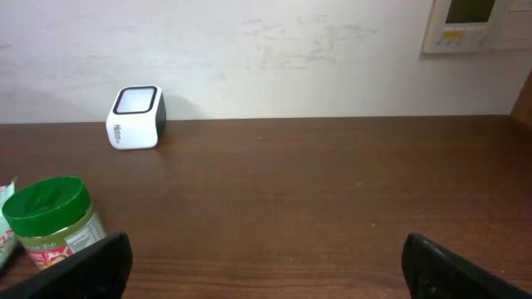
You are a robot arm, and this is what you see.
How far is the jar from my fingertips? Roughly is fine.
From the fingertips, the distance to the jar comes to 24 centimetres.
